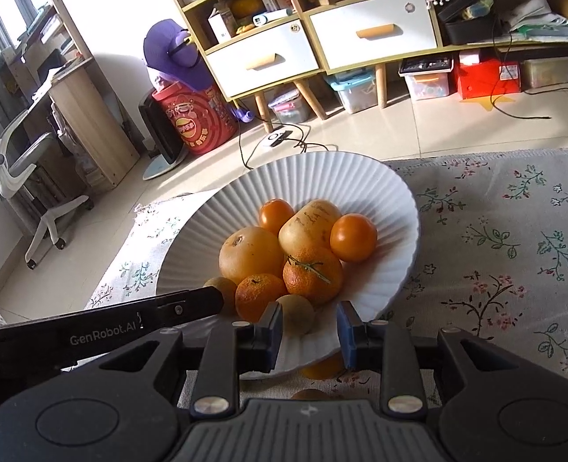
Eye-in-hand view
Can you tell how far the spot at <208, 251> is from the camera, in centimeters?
27.7cm.
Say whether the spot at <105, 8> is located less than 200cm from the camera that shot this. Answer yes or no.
Yes.
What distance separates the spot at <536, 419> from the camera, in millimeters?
39mm.
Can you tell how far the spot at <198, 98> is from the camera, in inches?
46.9in.
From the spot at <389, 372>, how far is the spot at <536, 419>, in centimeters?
3.6cm.
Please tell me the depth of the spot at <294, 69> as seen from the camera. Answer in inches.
38.1in.
